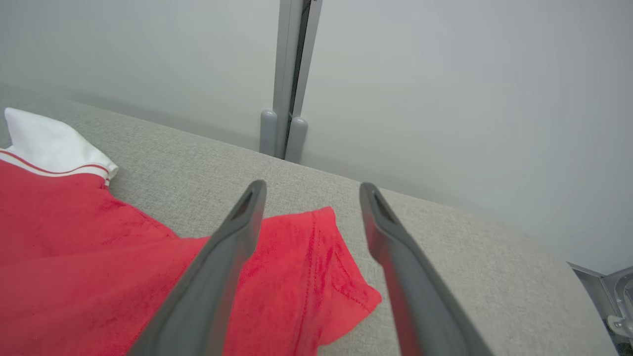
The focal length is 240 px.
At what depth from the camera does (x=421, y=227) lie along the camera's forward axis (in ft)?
0.932

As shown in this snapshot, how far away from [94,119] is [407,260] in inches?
14.91

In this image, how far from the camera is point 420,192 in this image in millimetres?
633

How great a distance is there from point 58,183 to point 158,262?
11.1cm

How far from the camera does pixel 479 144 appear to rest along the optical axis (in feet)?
1.641

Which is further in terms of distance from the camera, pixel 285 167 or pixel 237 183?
pixel 285 167

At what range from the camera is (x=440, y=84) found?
434 millimetres

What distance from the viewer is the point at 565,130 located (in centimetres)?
43.8

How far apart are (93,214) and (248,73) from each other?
38.1 cm

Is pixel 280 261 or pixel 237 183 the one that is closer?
pixel 280 261

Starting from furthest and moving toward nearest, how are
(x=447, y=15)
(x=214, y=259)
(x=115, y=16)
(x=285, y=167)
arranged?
(x=115, y=16) > (x=447, y=15) > (x=285, y=167) > (x=214, y=259)

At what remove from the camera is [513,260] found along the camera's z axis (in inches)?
11.05

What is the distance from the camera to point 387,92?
0.465 m

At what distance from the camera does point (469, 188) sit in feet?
1.936

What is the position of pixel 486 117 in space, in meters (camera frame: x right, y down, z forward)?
(0.329, -0.109, 0.458)

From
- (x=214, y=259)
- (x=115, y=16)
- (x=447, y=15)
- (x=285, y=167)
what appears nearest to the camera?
(x=214, y=259)

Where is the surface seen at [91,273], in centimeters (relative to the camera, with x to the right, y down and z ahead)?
(-15.8, 7.0, 16.4)

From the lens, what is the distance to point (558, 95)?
0.399 m

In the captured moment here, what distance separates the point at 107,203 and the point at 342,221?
21.6 cm

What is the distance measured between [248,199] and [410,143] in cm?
50.7

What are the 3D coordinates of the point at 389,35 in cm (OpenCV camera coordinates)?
(12.2, -22.9, 39.5)

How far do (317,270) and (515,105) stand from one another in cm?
47.2
